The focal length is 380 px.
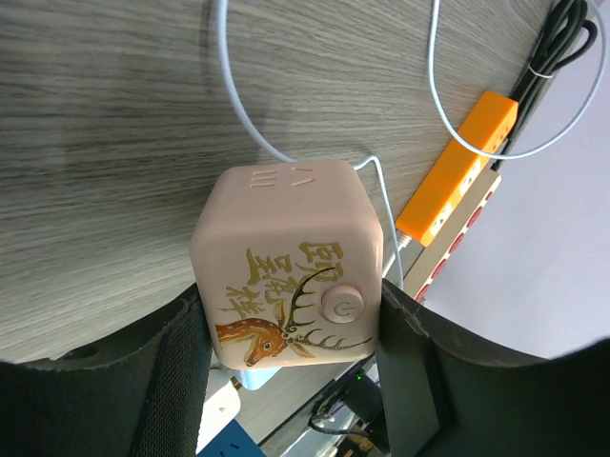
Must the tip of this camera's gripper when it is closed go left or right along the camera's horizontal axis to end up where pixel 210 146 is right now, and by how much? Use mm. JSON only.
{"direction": "left", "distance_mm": 33}

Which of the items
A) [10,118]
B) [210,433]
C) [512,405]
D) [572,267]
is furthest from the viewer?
[572,267]

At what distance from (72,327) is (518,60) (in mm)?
444

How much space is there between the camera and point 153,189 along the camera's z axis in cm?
13.5

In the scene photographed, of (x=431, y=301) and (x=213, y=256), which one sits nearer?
(x=213, y=256)

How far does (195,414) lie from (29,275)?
69mm

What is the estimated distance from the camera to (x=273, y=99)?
154 mm

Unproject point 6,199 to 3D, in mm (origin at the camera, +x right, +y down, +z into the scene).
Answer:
(-81, -8, 100)

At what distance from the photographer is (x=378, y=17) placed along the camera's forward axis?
0.176 m

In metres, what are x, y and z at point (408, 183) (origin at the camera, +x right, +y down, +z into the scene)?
(0.092, -0.043, 0.337)

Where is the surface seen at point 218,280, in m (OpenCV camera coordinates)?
(-0.025, 0.014, 0.105)

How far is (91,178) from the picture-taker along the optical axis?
0.115 m

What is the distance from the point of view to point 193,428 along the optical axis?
101 millimetres

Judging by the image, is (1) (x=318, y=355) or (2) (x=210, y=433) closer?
(1) (x=318, y=355)

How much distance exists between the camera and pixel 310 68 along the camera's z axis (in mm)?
160

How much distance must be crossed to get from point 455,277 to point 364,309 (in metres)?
0.757

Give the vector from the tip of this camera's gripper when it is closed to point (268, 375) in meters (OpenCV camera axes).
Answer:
(-0.022, 0.081, 0.106)

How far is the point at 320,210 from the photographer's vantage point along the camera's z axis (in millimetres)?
106

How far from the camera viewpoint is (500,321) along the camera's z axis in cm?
76.3

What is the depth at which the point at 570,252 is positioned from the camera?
0.650 m

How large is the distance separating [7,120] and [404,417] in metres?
0.121

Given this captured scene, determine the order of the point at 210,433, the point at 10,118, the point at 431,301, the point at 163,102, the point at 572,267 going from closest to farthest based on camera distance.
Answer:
1. the point at 10,118
2. the point at 163,102
3. the point at 210,433
4. the point at 572,267
5. the point at 431,301

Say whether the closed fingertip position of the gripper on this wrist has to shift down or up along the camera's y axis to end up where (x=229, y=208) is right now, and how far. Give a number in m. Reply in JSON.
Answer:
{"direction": "up", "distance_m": 0.025}

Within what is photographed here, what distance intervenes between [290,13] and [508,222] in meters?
0.690

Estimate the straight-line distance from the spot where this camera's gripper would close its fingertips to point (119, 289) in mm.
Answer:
72

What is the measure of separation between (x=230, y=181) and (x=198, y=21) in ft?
0.164

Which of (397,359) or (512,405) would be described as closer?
(512,405)
